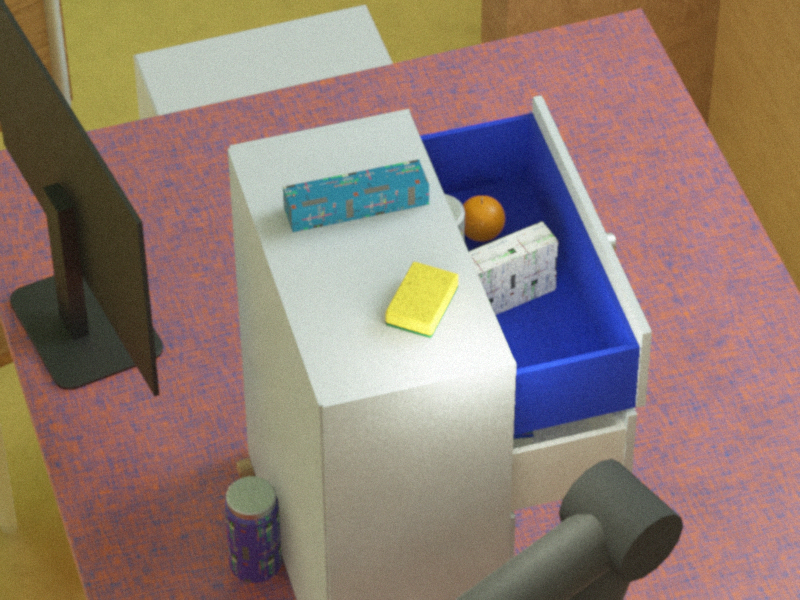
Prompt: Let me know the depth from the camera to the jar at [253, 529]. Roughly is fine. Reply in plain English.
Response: The jar at [253, 529] lies at roughly 4.0 m from the camera.

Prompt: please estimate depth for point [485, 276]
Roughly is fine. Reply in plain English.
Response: The camera's distance to point [485, 276] comes out to 3.8 m.

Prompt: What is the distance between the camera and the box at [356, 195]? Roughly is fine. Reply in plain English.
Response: The estimated depth of the box at [356, 195] from the camera is 3.7 m.

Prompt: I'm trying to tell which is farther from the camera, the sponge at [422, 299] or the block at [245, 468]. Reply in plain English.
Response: For the sponge at [422, 299] versus the block at [245, 468], the deeper object is the block.

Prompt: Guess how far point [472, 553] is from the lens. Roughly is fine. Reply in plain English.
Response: Measured from the camera, point [472, 553] is 3.8 m away.

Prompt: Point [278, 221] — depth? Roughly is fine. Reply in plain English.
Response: From the viewpoint of this photo, point [278, 221] is 3.7 m away.

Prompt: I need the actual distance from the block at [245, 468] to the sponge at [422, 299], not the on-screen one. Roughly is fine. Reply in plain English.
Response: The segment joining the block at [245, 468] and the sponge at [422, 299] has a length of 0.7 m.

